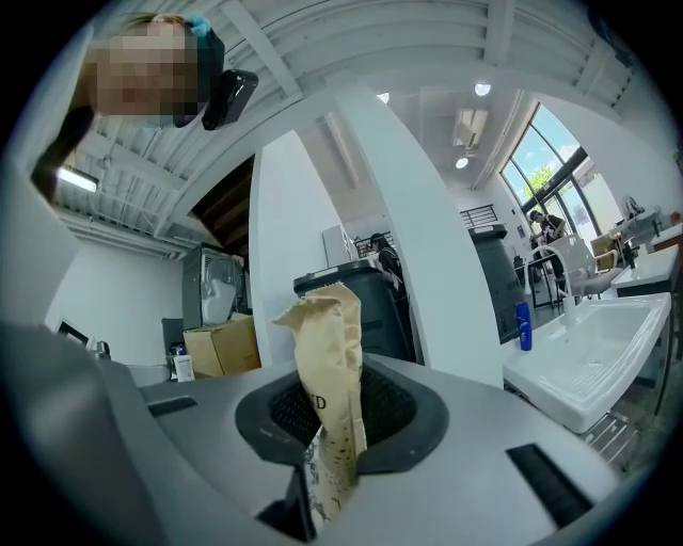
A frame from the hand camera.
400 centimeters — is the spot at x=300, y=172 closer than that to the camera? yes
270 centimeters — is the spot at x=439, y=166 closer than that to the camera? no
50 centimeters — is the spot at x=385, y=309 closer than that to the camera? no
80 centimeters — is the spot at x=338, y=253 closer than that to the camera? no
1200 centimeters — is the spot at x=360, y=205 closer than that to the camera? yes
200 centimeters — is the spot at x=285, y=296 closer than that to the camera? yes
